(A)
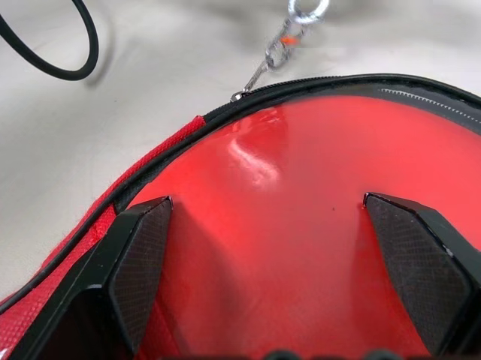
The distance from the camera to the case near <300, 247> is 0.10m.
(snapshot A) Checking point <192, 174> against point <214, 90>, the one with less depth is point <192, 174>.
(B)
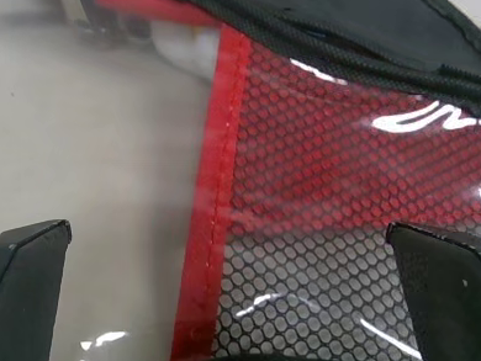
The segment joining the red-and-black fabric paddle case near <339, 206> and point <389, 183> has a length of 0.02m.
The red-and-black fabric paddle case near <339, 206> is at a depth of 0.16m.
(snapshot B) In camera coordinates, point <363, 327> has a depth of 0.14m.
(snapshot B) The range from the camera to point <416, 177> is 0.18m.
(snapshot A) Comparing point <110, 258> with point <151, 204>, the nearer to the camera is point <110, 258>.
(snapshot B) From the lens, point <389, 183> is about 0.17m away.
